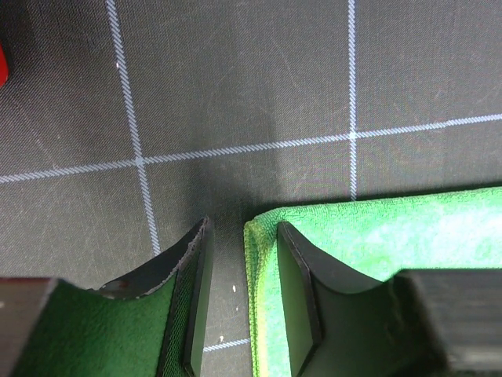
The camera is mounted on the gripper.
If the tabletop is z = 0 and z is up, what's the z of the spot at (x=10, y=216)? Approx. 0.0 centimetres.
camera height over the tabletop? Approx. 14.5 centimetres.
